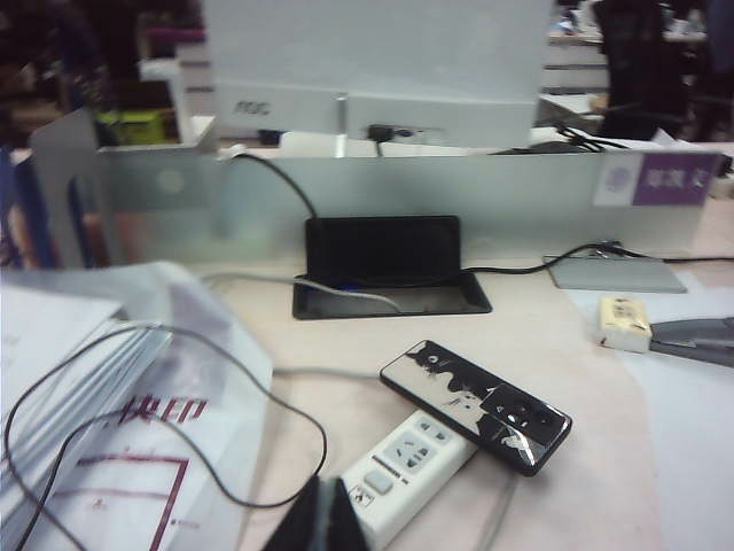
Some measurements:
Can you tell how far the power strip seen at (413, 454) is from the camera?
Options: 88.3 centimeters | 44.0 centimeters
44.0 centimeters
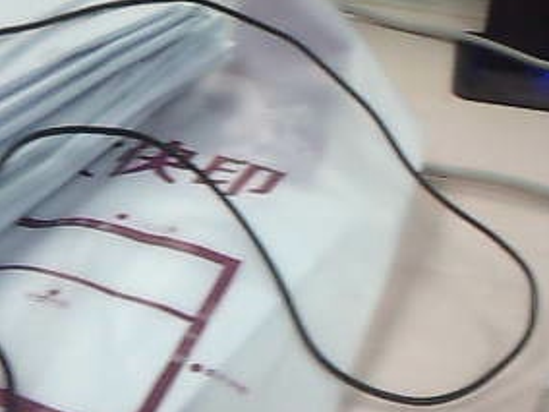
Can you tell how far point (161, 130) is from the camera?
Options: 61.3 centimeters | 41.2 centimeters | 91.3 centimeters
41.2 centimeters
